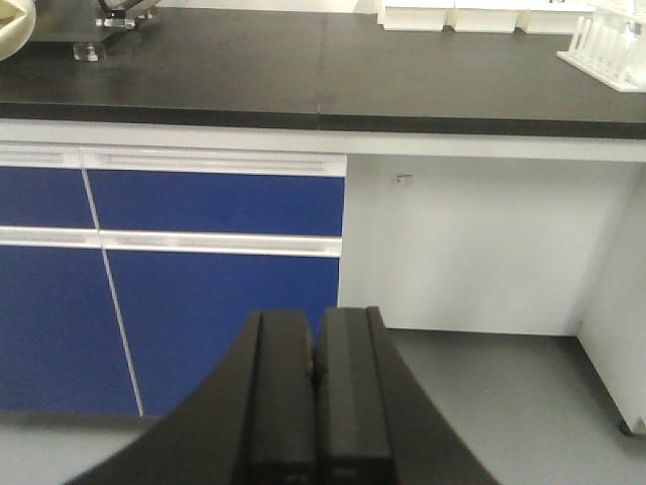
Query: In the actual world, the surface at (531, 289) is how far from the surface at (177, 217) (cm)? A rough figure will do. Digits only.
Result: 92
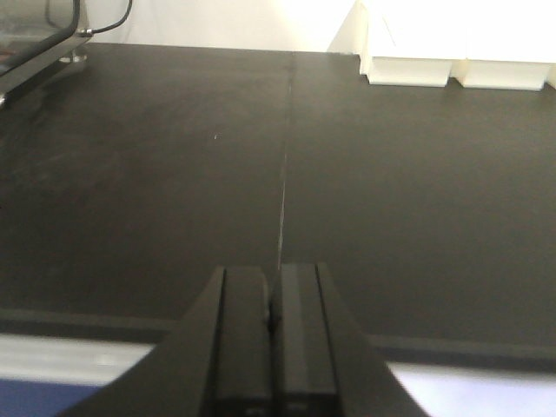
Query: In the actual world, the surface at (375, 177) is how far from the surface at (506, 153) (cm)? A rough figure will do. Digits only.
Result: 19
